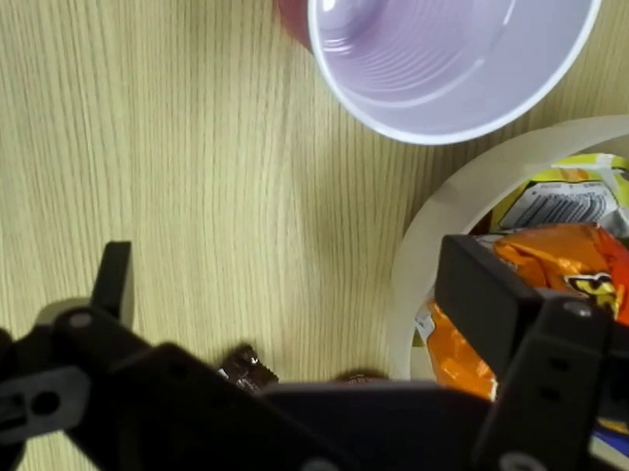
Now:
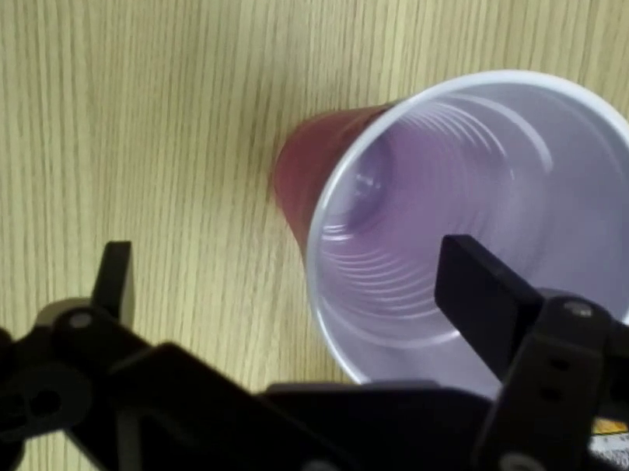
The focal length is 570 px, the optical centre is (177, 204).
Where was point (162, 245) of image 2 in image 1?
[181, 72]
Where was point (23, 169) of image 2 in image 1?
[50, 8]
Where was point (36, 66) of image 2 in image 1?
out of view
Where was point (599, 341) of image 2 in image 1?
on the gripper
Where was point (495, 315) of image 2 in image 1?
on the gripper
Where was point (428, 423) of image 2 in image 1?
on the gripper
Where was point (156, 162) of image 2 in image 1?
out of view
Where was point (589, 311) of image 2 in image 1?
on the gripper
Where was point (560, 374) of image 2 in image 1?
on the gripper
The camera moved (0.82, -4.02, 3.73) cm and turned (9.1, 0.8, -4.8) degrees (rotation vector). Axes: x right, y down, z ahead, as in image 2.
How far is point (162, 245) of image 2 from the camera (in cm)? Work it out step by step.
In image 1: (181, 72)
Lens distortion: small
With the camera's turn undone = (181, 72) rotated by (-9.1, -0.8, 4.8) degrees = (180, 165)
Disparity in y = 165 - 245 = -80 px
Pixels from centre = 165 - 204 = -39 px
Depth = (focal length × move down - pixels from centre × move ahead) / disparity = (570 × (-4.02) - (-39) × 3.73) / (-80) = (-2291.4 - (-145.47)) / (-80) = -2145.93 / (-80) = 26.8 cm
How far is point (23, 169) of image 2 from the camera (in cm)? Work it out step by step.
In image 1: (50, 8)
Lens distortion: small
With the camera's turn undone = (50, 8) rotated by (-9.1, -0.8, 4.8) degrees = (60, 95)
Disparity in y = 95 - 169 = -74 px
Pixels from centre = 95 - 204 = -109 px
Depth = (focal length × move down - pixels from centre × move ahead) / disparity = (570 × (-4.02) - (-109) × 3.73) / (-74) = (-2291.4 - (-406.57)) / (-74) = -1884.83 / (-74) = 25.5 cm
